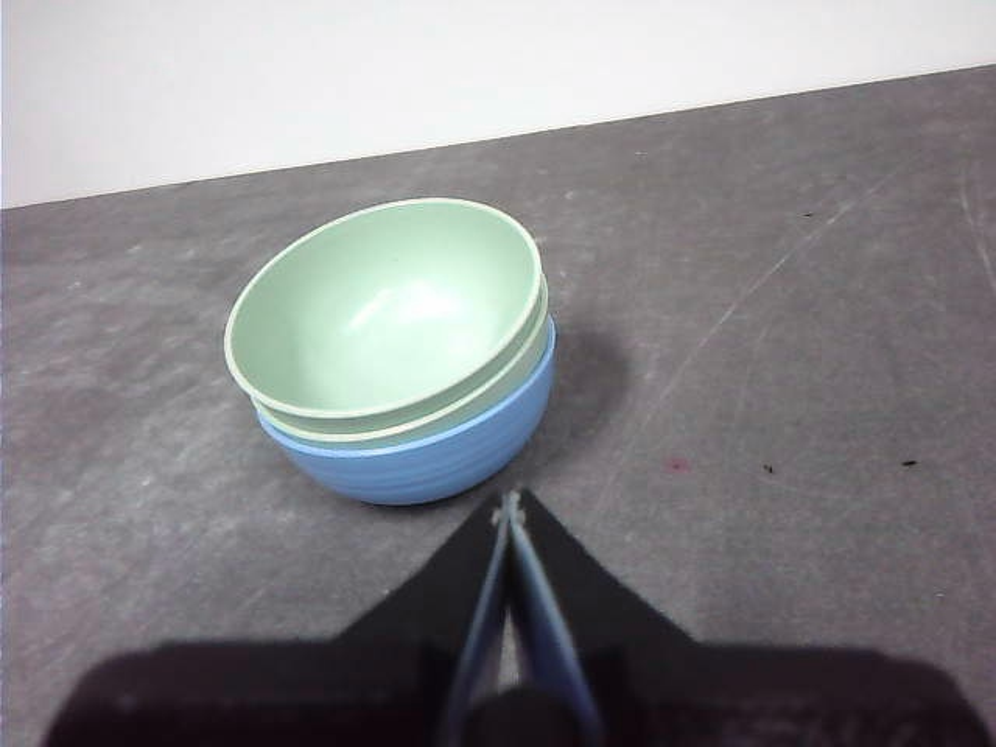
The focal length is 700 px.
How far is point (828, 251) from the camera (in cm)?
42.7
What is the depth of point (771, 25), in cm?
63.9
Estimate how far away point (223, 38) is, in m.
0.713
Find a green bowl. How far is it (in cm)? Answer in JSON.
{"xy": [392, 310], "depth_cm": 37.3}
